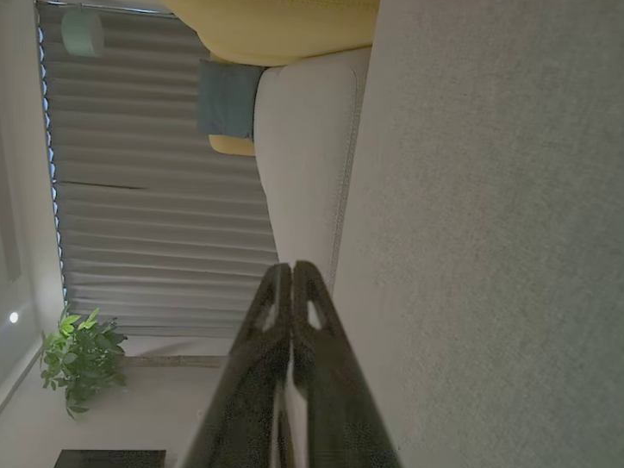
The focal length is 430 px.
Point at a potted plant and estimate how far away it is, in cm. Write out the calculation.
Position in the image: (83, 352)
Edges: (59, 323), (104, 387)
Span in pixels = sqrt((104 - 59)**2 + (387 - 323)**2) = 78 px
Physical span ~ 64.3 cm
Depth = focal length * physical span / span in pixels = 430 * 64.3 / 78 = 354.5 cm
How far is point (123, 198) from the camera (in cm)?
381.6
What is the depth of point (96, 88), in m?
3.482
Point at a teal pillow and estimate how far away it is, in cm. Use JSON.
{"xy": [216, 115], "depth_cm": 280.0}
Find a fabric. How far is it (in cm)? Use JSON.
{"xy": [588, 287], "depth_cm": 13.9}
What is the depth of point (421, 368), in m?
0.237
